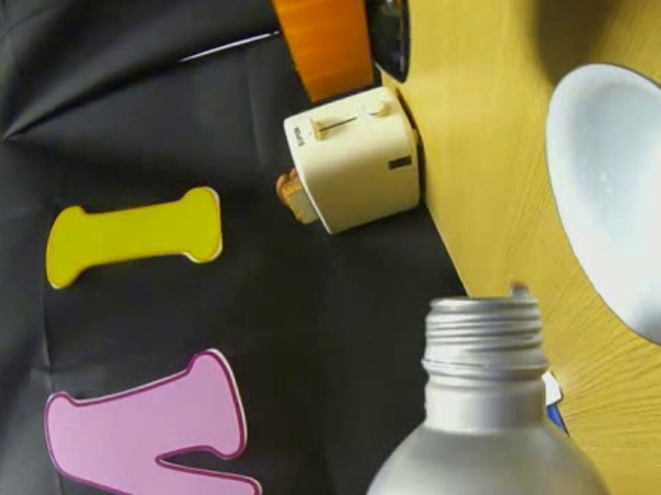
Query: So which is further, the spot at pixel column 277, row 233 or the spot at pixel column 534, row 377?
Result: the spot at pixel column 277, row 233
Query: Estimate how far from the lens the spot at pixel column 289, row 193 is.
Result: about 659 mm
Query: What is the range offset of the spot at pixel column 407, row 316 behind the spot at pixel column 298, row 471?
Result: about 104 mm
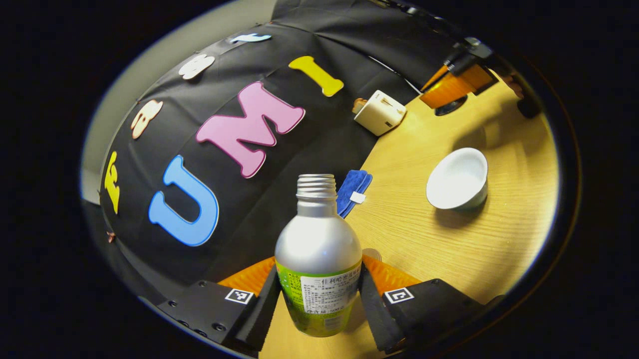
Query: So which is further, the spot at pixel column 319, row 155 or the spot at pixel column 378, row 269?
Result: the spot at pixel column 319, row 155
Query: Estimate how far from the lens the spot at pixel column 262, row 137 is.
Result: about 533 mm
